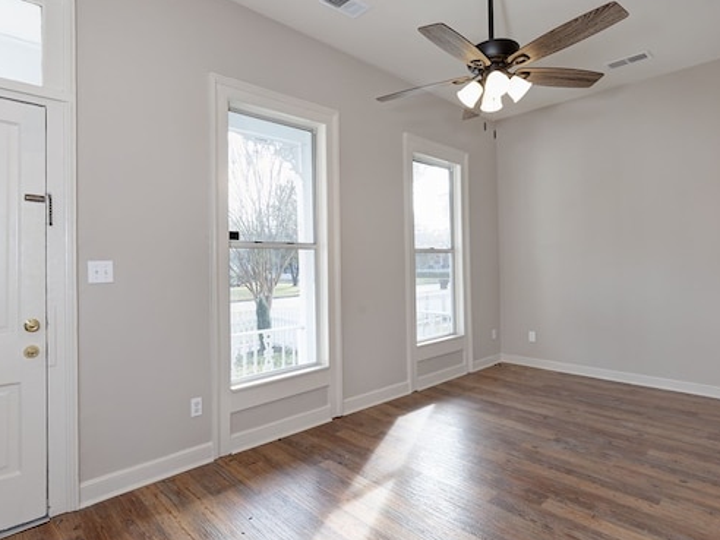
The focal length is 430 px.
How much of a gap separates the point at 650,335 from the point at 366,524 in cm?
378

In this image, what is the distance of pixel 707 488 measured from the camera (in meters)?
2.55

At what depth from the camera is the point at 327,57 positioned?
359cm

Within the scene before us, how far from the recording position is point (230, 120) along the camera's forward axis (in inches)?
121

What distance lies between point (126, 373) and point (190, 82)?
73.6 inches

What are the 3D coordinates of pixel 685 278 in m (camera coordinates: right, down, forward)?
(3.14, 0.08, 4.30)

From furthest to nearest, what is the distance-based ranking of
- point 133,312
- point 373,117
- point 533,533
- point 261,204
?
point 373,117, point 261,204, point 133,312, point 533,533

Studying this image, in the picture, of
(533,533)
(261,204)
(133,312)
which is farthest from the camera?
(261,204)

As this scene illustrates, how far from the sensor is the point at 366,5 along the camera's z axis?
120 inches

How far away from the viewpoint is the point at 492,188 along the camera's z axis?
554 cm

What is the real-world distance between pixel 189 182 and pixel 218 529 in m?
1.99

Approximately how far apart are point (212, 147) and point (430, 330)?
9.87 feet

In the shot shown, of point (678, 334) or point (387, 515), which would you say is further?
point (678, 334)

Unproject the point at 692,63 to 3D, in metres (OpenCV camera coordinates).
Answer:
(3.09, -1.93, 4.09)

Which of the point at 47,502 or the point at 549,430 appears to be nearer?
the point at 47,502

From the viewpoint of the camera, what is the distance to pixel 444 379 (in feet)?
15.6

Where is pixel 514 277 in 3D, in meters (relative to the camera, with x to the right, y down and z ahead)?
(1.94, 0.09, 5.52)

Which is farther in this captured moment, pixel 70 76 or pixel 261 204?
pixel 261 204

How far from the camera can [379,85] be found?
13.4 feet

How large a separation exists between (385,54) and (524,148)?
2413 millimetres

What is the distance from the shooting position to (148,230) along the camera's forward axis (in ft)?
8.37

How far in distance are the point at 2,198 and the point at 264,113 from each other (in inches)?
69.7

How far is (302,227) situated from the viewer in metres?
3.57
